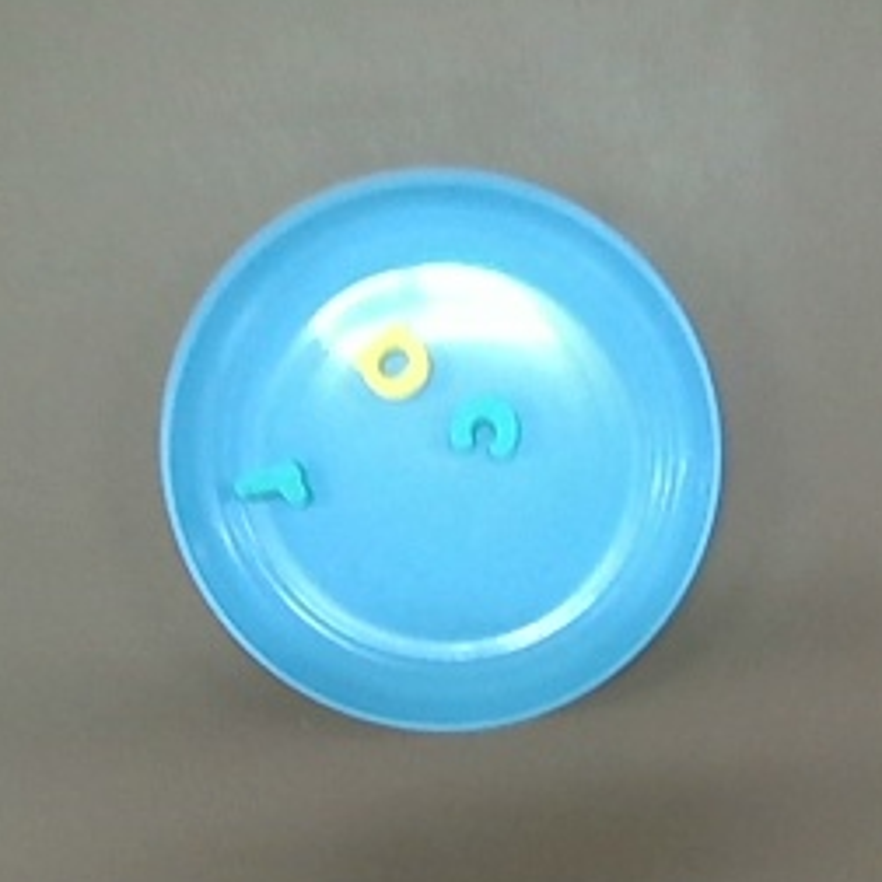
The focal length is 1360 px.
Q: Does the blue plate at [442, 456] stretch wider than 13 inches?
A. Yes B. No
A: B
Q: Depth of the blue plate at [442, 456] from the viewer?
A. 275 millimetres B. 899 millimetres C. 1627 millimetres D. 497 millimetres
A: D
